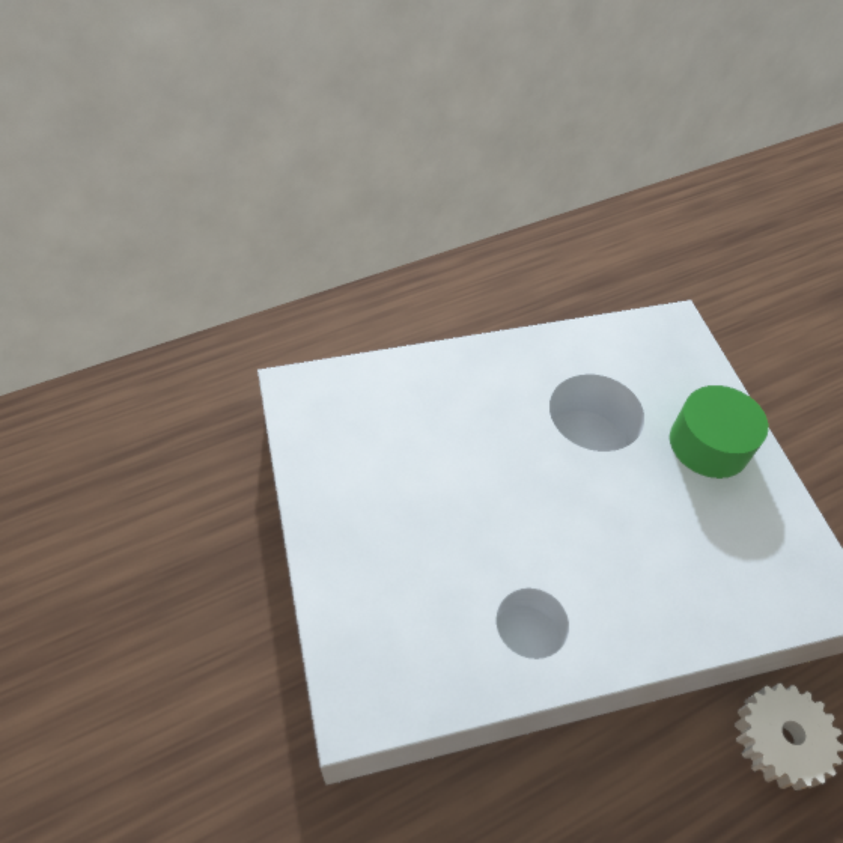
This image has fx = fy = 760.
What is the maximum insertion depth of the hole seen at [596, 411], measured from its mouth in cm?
2.8cm
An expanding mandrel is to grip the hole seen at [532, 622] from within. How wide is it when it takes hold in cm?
2.6cm
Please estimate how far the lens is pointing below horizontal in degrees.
55°
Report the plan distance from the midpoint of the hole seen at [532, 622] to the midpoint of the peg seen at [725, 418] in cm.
11.3cm
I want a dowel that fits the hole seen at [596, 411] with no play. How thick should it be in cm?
4.1cm
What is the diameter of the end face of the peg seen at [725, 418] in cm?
3.4cm
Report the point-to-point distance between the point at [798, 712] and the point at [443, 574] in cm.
13.9cm
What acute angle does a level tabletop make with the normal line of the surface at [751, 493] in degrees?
90°
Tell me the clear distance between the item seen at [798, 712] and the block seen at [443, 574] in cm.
0.6cm
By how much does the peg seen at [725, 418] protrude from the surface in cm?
1.9cm
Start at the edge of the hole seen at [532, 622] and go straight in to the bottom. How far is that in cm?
1.8cm
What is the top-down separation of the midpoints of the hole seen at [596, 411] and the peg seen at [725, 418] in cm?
4.8cm
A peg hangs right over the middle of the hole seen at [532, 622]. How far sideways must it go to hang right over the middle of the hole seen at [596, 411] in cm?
10.1cm
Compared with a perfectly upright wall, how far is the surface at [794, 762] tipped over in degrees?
90°
